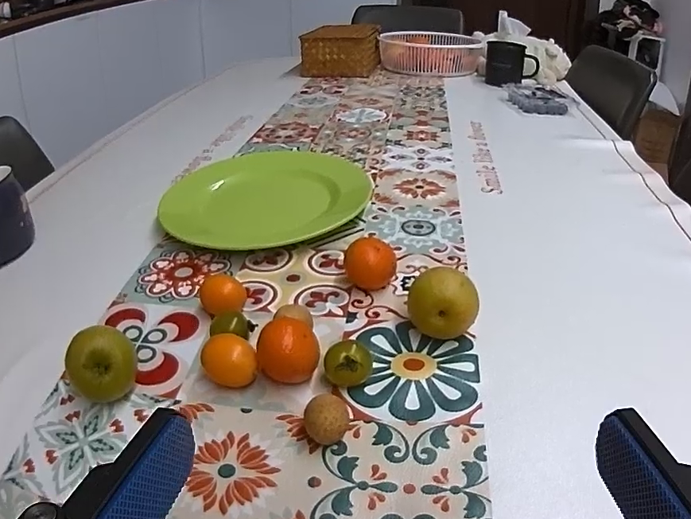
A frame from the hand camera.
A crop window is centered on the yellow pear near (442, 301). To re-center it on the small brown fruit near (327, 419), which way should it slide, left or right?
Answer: left
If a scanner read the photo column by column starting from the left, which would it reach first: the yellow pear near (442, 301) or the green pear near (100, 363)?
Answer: the green pear
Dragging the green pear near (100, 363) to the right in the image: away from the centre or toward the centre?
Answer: toward the centre
